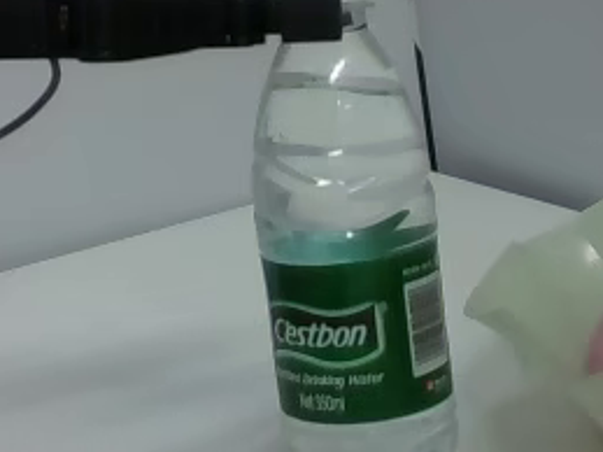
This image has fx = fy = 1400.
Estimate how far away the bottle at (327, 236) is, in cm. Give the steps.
Real size ≈ 5.9 cm
Edge pixels: (259, 245), (437, 223)
Apparent size = √((437 − 259)² + (245 − 223)²) = 179 px
Distance from the camera = focal length × real size / apparent size = 1400 × 5.9 / 179 = 46.1 cm
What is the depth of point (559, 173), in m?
0.819
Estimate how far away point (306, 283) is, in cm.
45.2
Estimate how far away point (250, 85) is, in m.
0.901
